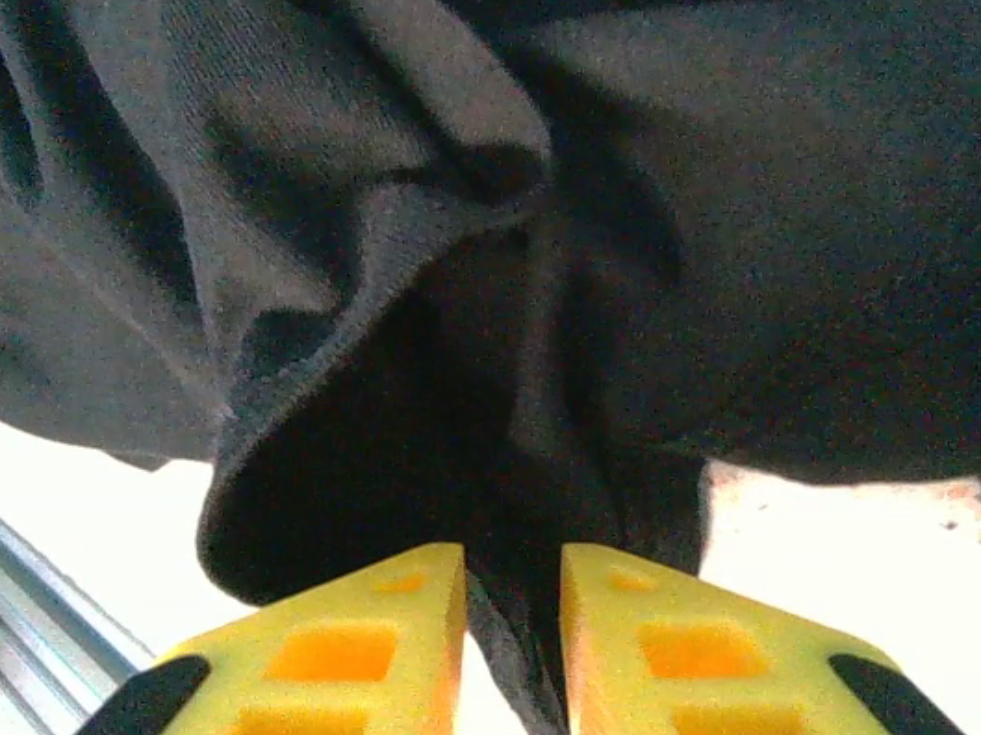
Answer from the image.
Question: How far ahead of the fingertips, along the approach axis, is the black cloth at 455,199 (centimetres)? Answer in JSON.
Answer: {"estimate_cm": 1.8}

